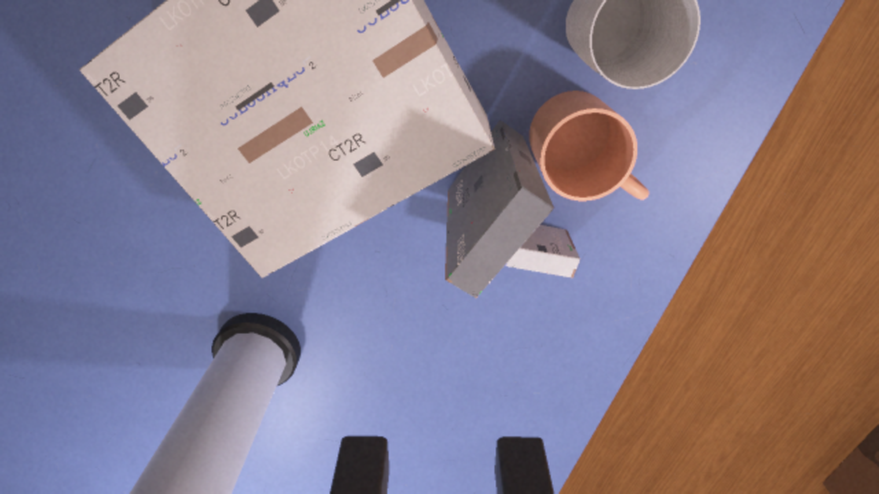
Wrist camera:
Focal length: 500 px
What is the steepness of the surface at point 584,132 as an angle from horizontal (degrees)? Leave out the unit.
0
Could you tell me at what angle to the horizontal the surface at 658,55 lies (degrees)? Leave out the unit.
88
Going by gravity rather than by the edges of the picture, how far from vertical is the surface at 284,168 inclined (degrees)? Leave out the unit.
90
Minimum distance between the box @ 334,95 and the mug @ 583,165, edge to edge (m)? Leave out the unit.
0.039
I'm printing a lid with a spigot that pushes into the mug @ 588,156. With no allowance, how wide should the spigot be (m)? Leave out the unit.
0.065
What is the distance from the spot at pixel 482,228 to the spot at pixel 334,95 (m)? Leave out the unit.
0.129
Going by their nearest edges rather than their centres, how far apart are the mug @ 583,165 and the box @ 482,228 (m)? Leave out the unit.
0.005
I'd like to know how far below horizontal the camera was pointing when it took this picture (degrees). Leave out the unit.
62
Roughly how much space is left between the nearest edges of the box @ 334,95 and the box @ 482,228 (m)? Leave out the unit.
0.011
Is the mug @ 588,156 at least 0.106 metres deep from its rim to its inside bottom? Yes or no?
no
